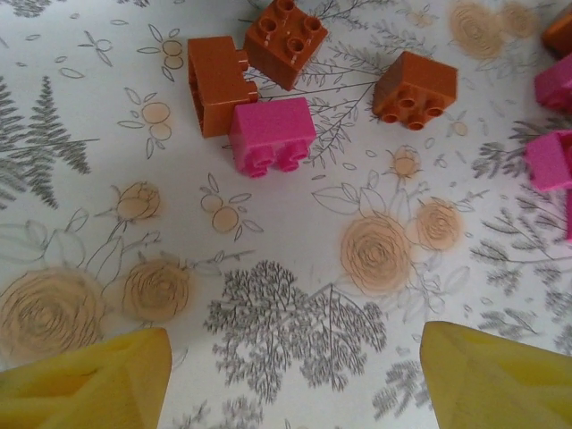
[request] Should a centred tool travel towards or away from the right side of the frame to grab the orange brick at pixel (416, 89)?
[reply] towards
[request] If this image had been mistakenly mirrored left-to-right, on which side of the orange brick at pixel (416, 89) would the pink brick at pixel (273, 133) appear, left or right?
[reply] right
